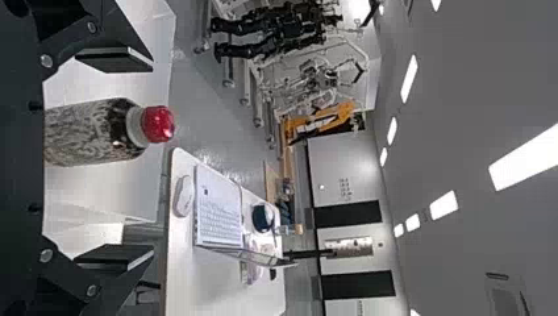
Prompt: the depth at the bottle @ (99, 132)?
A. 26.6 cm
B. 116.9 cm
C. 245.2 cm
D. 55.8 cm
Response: A

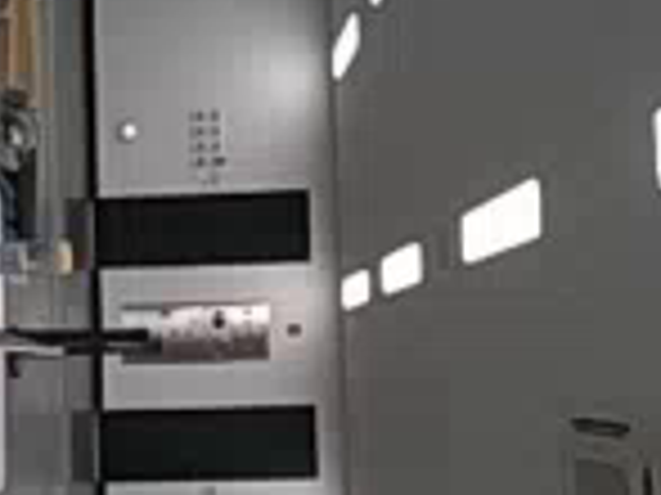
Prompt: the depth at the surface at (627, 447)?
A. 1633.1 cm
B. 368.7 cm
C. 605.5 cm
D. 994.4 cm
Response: B

